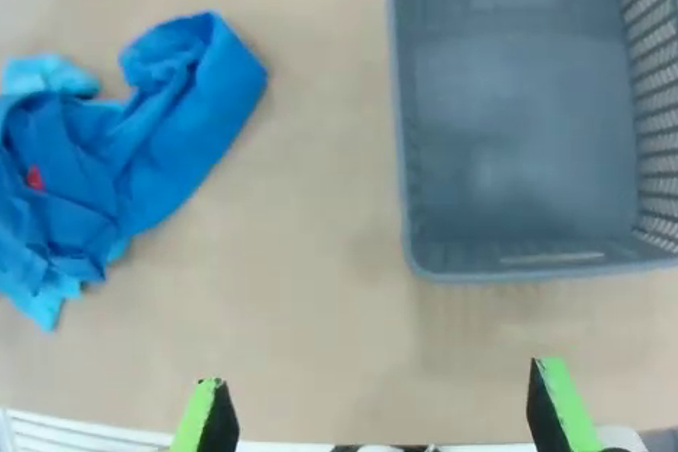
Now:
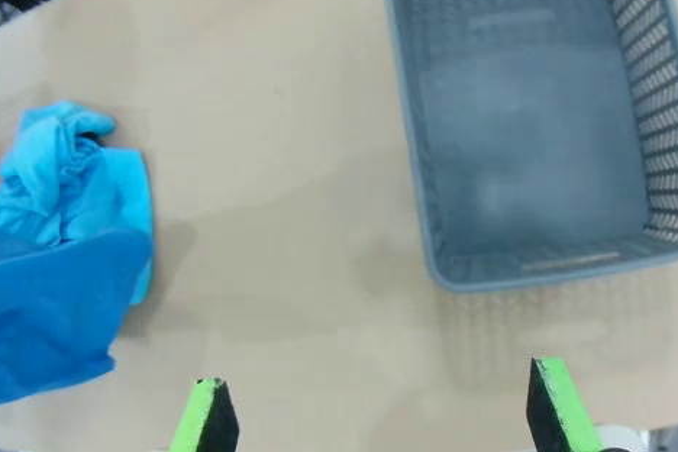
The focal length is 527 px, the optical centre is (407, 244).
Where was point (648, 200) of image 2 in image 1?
[639, 202]
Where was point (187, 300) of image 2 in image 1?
[161, 264]
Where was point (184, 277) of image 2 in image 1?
[160, 240]
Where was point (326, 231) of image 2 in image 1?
[307, 204]
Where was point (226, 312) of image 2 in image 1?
[200, 278]
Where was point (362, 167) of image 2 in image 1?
[349, 141]
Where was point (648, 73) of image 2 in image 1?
[652, 71]
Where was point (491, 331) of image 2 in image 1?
[467, 319]
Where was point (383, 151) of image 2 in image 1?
[371, 127]
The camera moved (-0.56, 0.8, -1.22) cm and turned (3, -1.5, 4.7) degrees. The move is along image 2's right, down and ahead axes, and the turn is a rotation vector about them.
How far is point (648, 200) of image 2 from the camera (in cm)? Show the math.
Match in image 1: (639, 202)
Lens distortion: too large to triangulate
Depth ≈ 46.8 cm
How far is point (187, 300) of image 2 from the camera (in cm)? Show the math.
Match in image 1: (161, 264)
Lens distortion: too large to triangulate
Depth ≈ 52.0 cm
